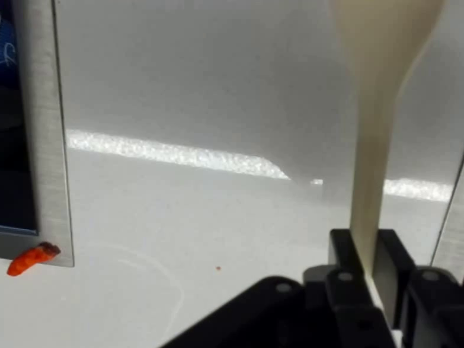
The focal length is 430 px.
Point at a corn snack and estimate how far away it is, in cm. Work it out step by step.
Pixel: (32, 259)
Edge pixels: (6, 271), (56, 246)
Size in pixels = sqrt((56 - 6)^2 + (271 - 246)^2) = 56 px
Actual size: about 2.7 cm
Distance = focal length * actual size / size in pixels = 430 * 2.7 / 56 = 20.7 cm
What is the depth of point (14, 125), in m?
0.460
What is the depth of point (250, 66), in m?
0.182
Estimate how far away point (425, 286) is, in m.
0.123
